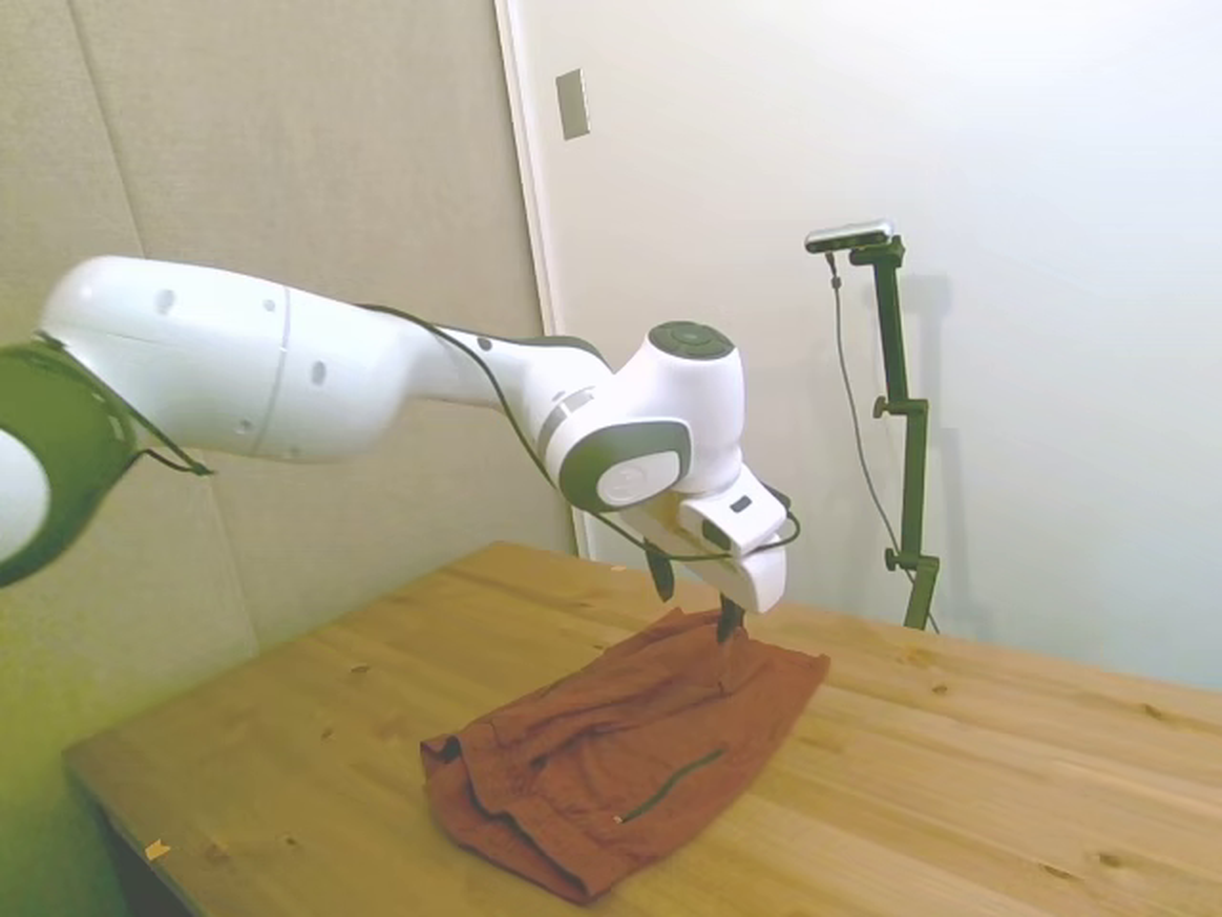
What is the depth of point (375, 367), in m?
0.452
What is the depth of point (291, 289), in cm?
44.2
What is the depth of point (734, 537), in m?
0.628
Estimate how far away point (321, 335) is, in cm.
43.2
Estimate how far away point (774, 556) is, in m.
0.652
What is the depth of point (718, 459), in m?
0.624
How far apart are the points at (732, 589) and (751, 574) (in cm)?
5.1
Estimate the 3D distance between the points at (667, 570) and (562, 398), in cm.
28.1
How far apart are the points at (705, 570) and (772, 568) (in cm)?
7.7
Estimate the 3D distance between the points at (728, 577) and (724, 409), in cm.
17.6
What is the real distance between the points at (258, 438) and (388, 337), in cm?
9.8
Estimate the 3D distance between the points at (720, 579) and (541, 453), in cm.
21.9
